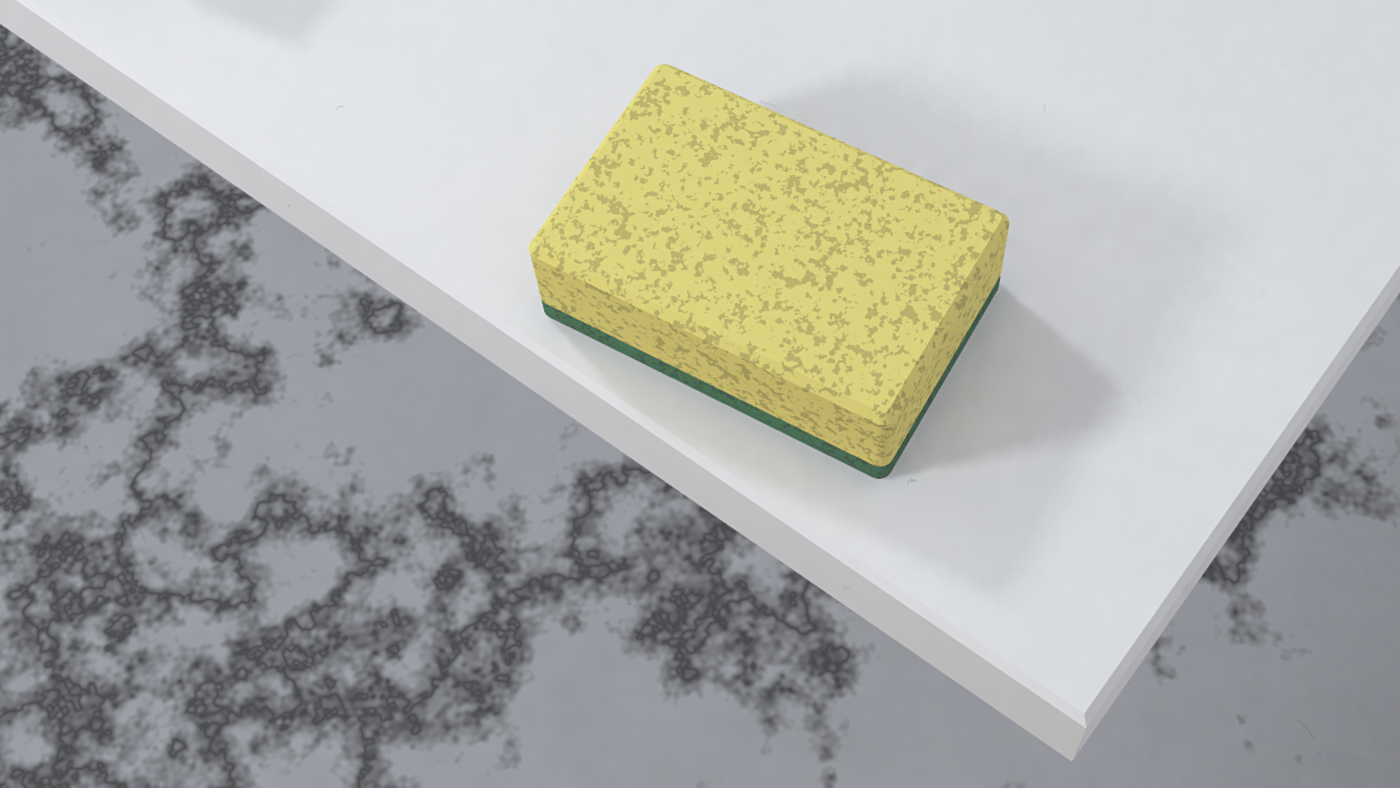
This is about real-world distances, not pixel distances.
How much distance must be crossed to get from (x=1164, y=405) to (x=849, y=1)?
0.143m

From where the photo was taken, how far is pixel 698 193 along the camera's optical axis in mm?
457

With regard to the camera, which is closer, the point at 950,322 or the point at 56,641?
the point at 950,322

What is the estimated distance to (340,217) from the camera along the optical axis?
499 millimetres

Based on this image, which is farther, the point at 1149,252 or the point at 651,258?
the point at 1149,252

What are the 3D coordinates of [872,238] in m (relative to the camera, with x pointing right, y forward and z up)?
(0.040, 0.449, 0.036)

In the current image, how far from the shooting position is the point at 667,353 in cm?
45.9

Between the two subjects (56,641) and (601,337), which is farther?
(56,641)

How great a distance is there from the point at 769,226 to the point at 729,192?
0.014 m

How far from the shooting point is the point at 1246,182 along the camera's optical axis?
1.601 feet

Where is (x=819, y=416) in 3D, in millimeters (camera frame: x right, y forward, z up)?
(27, 442, -5)

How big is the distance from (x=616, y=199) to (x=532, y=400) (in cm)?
88.6

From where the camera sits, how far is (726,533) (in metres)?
1.284

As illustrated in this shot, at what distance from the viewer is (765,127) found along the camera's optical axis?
46.5 cm

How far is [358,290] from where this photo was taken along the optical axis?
1385mm

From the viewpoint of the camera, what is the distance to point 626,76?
0.513m

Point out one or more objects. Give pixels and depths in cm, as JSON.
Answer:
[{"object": "sponge", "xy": [770, 267], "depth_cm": 44.7}]

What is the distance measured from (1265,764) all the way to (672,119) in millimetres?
863
